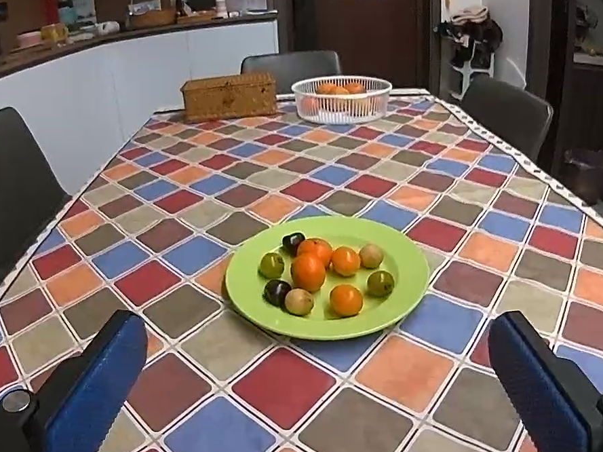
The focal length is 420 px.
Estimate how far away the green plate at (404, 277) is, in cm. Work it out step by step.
Real span ≈ 22.0 cm
Edge pixels: (222, 278), (429, 278)
Span in pixels = 429 - 222 = 207 px
Depth = focal length * real span / span in pixels = 420 * 22.0 / 207 = 44.6 cm
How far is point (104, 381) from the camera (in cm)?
8.5
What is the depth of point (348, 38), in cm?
246.8
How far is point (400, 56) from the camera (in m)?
2.541
